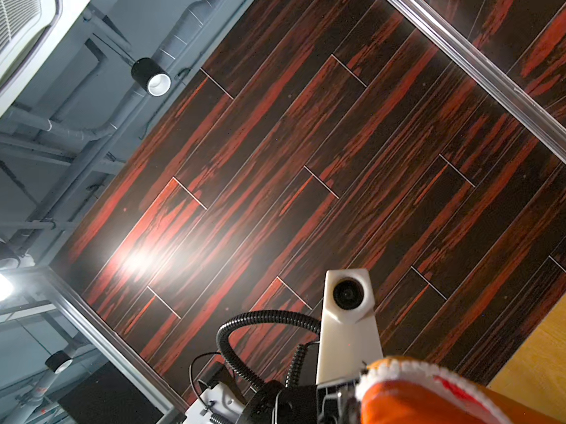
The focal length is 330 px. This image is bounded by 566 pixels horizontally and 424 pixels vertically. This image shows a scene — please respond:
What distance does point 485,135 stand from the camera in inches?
26.98

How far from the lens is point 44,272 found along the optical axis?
0.959 meters

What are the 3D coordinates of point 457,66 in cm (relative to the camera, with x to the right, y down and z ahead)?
(40.8, -32.1, 71.1)

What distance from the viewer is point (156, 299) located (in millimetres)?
894

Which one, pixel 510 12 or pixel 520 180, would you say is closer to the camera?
pixel 510 12

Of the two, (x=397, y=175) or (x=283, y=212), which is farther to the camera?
(x=283, y=212)

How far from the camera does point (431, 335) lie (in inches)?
27.68

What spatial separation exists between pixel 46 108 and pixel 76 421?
205.2 cm

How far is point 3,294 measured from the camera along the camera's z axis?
2.699 feet

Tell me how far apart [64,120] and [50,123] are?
0.133 metres

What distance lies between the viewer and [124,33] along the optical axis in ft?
8.137

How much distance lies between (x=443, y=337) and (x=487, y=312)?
0.115m

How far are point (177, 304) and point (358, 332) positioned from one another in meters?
0.732

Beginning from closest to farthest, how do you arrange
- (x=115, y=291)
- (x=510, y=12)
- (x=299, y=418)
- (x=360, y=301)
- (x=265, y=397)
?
(x=299, y=418)
(x=360, y=301)
(x=265, y=397)
(x=510, y=12)
(x=115, y=291)

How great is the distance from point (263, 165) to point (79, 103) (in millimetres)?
2185

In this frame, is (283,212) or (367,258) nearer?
(367,258)

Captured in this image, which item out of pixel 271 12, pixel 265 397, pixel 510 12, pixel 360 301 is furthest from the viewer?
pixel 271 12

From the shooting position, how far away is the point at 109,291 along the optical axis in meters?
0.930

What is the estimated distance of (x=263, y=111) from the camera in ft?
2.743

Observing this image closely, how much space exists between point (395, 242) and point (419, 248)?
0.188 feet

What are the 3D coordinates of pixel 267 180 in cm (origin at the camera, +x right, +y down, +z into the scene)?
(-2.5, -7.0, 82.5)

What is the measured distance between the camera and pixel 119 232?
3.045 feet

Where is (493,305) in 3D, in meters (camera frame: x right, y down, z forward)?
(0.485, 0.203, 0.664)
